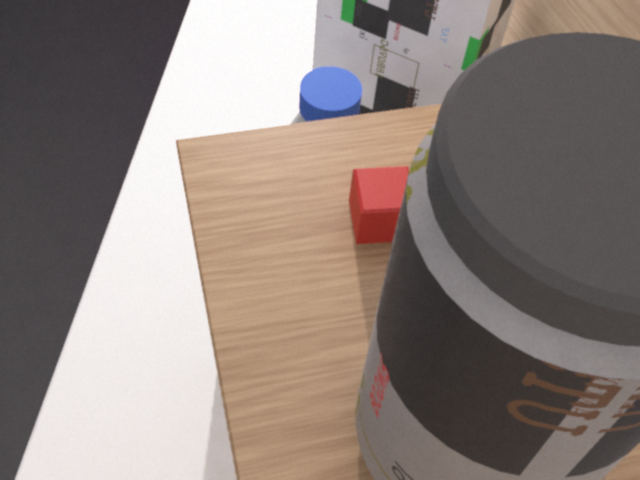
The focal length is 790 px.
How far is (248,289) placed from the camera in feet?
0.981

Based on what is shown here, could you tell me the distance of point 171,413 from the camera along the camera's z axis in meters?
0.436

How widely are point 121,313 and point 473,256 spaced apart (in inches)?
14.00

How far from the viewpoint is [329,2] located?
16.90 inches

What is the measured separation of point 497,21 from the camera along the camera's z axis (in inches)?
16.53

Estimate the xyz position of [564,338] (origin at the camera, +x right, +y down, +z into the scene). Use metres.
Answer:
(0.046, 0.019, 0.149)

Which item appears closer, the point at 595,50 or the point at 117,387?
the point at 595,50

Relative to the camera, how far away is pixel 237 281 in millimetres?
301

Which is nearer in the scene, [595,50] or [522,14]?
[595,50]

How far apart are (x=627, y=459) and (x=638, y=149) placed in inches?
5.96

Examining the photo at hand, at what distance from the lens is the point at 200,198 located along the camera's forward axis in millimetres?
323

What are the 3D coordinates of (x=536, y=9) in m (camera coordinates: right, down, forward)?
(0.119, -0.126, 0.434)

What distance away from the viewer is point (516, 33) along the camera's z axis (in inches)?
18.07

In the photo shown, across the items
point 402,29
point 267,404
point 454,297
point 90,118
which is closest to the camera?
point 454,297

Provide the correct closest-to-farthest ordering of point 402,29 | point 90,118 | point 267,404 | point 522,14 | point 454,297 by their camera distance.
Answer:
point 454,297 → point 267,404 → point 402,29 → point 522,14 → point 90,118

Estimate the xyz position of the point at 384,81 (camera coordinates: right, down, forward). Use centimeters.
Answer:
(3.7, -9.0, 45.1)

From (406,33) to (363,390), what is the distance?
0.773ft

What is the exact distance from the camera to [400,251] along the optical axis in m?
0.178

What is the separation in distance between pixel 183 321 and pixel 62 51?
5.323 feet

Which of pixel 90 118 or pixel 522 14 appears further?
pixel 90 118

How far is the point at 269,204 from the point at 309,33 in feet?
1.108

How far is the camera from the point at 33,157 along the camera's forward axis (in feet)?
5.631

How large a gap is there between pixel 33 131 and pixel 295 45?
130.2 cm
